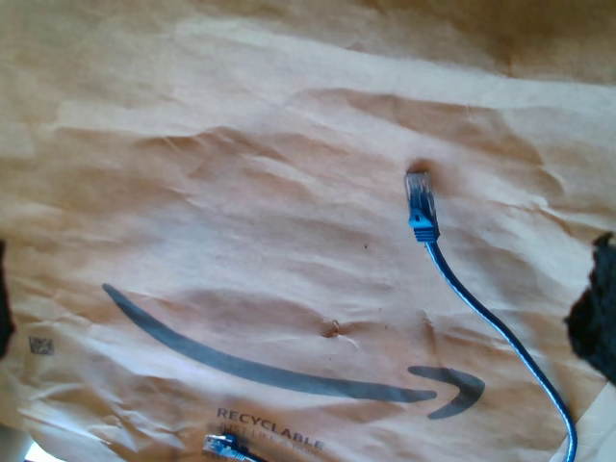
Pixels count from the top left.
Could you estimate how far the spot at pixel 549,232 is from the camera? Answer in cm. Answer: Depth: 29.9cm.
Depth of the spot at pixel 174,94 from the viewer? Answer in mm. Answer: Depth: 280mm.
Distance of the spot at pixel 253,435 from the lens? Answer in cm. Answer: It's roughly 49.9cm from the lens.
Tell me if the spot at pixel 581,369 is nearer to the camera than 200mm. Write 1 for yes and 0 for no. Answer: 0
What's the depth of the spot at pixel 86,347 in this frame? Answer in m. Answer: That's 0.460m.
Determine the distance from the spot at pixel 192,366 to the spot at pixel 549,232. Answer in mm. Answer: The distance is about 278mm.
